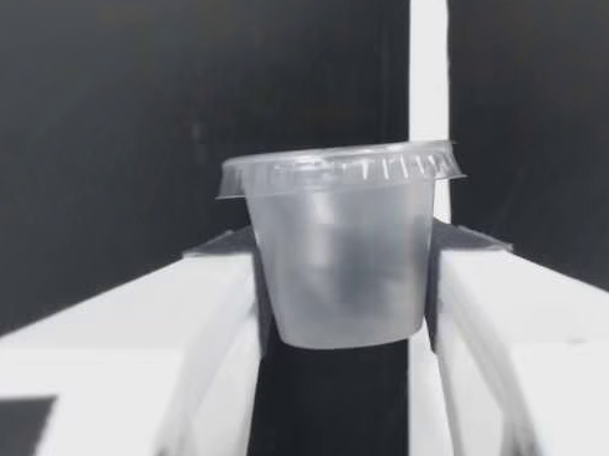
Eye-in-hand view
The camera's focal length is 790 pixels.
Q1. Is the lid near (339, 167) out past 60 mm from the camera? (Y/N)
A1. Y

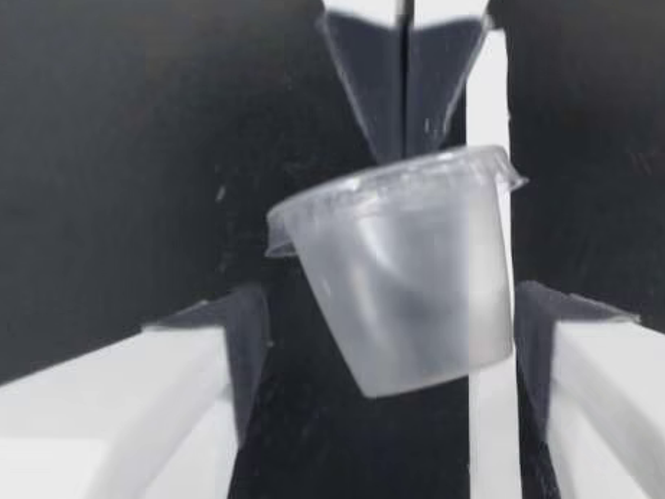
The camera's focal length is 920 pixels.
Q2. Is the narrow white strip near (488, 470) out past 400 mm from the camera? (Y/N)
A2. N

